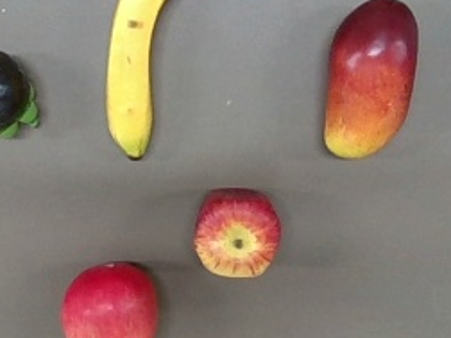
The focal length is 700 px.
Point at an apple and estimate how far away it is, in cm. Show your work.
Pixel: (235, 233)
Opposite edges: (238, 190), (238, 278)
Apparent size = 278 - 190 = 88 px
Physical size ~ 6.5 cm
Depth = focal length * physical size / apparent size = 700 * 6.5 / 88 = 51.7 cm
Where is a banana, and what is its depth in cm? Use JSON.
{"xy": [147, 24], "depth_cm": 51.3}
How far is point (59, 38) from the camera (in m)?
0.553
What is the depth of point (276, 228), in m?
0.522
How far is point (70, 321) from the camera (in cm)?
53.2
